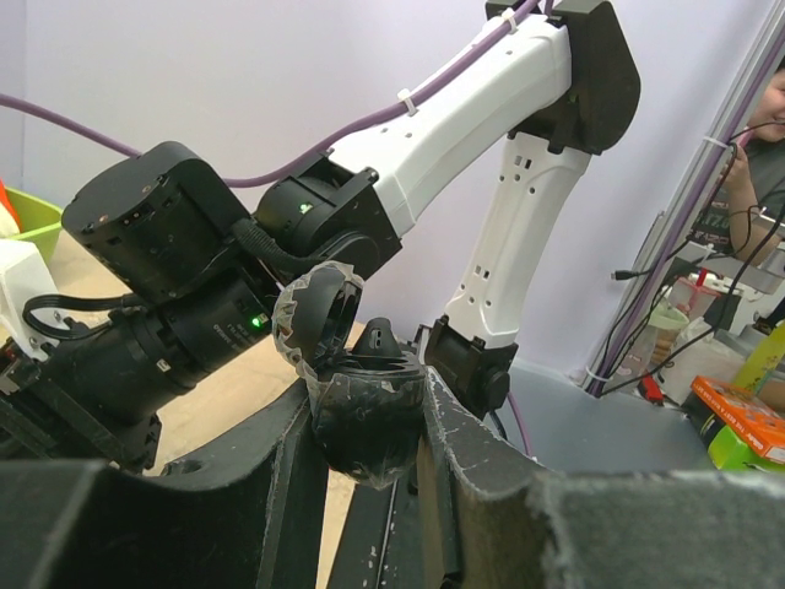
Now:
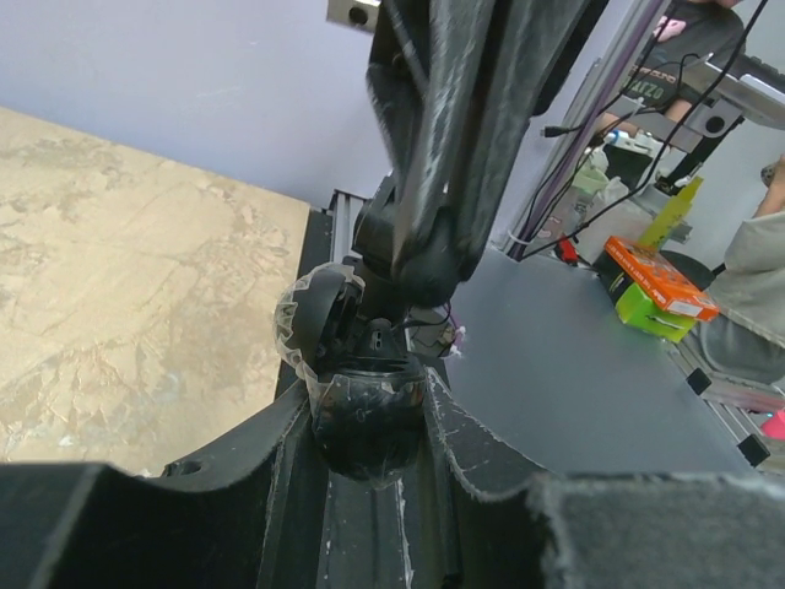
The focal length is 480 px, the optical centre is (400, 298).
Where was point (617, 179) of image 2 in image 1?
[700, 319]
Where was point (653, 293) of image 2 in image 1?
[747, 438]
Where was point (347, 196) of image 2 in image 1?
[431, 330]
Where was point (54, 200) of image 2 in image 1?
hidden
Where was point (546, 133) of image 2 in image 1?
[617, 276]
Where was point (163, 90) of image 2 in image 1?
hidden
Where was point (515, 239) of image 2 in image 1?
[593, 376]
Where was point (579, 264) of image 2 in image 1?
[666, 404]
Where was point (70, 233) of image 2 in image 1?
hidden
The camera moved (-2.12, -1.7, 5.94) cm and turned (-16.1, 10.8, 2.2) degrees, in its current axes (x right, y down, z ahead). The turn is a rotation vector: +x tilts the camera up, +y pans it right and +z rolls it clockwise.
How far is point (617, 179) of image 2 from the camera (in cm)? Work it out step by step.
Same point in image 1: (700, 319)
Lens distortion: small
Without the rotation = (700, 319) rotated by (16.1, -10.8, -2.2) degrees = (591, 177)
Shift in x = 591 - 617 = -26 px
Pixels from centre = 591 - 400 = 191 px
Depth = (focal length · move right - pixels from centre · move ahead) / shift = (480 · (-2.12) - 191 · 5.94) / (-26) = (-1017.6 - 1134.54) / (-26) = -2152.14 / (-26) = 82.8 cm
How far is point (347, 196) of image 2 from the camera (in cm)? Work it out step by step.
Same point in image 1: (431, 330)
Lens distortion: small
Without the rotation = (431, 330) rotated by (16.1, -10.8, -2.2) degrees = (338, 193)
Shift in x = 338 - 347 = -9 px, too small to triangulate
Estimated depth ≈ 73.5 cm
